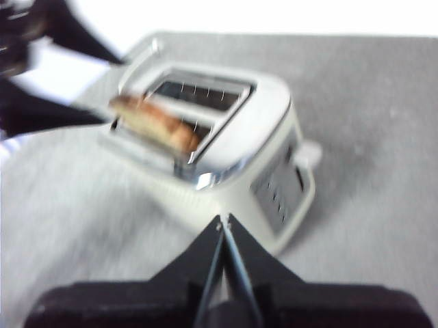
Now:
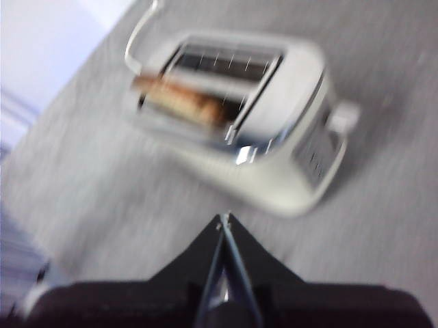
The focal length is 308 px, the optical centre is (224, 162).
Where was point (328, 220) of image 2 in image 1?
hidden
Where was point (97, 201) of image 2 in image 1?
[58, 233]
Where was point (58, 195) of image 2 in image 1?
[20, 225]
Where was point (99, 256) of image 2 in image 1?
hidden
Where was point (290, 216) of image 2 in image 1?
hidden
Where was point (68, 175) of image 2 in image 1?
[35, 206]
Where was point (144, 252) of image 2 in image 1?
hidden
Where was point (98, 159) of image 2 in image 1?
[69, 191]
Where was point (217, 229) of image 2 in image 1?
on the gripper
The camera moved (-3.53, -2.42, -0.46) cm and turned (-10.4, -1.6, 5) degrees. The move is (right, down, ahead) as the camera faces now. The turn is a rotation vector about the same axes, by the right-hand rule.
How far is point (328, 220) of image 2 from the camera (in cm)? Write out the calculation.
Match in image 1: hidden, so can't triangulate
Depth ≈ 39.6 cm
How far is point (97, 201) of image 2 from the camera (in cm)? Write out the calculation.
Match in image 1: (58, 233)
Lens distortion: small
Corrected for the turn = (58, 233) rotated by (10.4, 1.6, -5) degrees = (78, 188)
Shift in x = 78 - 97 = -19 px
Pixels from centre = 78 - 224 = -146 px
Depth = (focal length × move right - pixels from centre × move ahead) / shift = (308 × (-3.53) - (-146) × (-0.46)) / (-19) = (-1087.24 - 67.16) / (-19) = -1154.4 / (-19) = 60.8 cm
